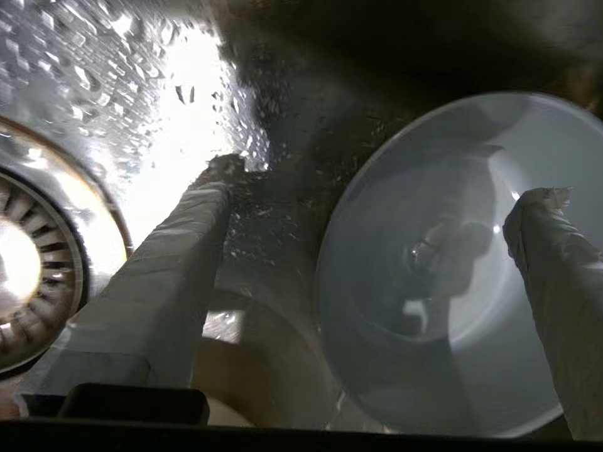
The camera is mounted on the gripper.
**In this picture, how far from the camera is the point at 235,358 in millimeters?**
178 millimetres

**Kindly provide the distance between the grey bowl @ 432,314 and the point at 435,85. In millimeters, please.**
102 millimetres

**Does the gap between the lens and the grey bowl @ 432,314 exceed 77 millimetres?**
Yes

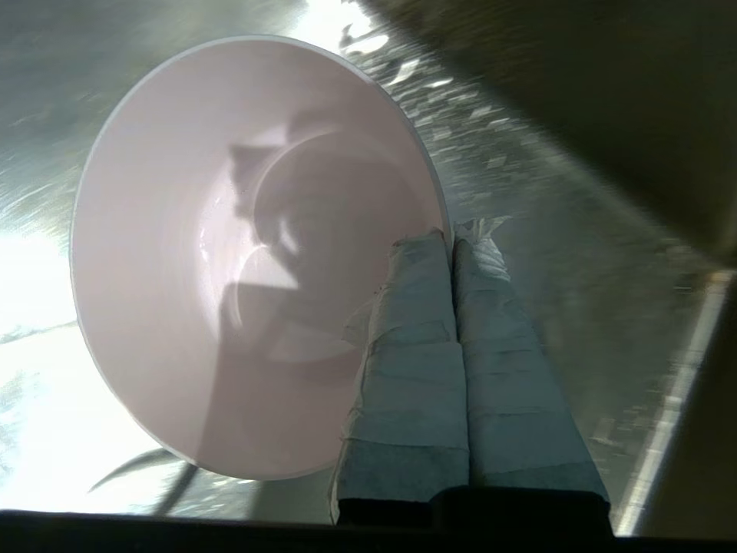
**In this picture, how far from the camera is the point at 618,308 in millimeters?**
273 millimetres

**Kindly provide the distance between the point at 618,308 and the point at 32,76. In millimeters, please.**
304 millimetres

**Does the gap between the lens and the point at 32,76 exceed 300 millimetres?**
No

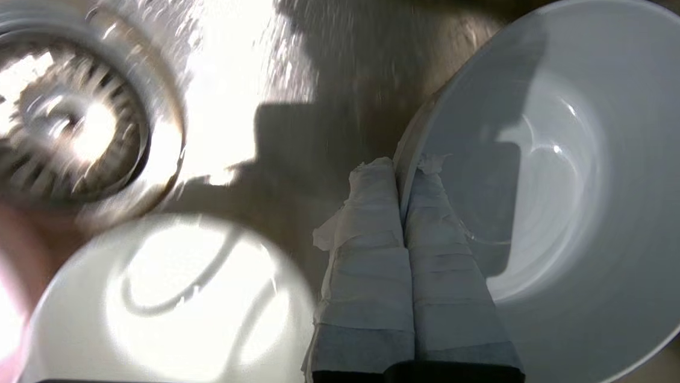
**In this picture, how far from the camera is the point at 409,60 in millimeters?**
225 millimetres

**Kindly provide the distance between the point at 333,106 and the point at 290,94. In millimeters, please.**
25 millimetres

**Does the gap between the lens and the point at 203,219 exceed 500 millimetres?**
No

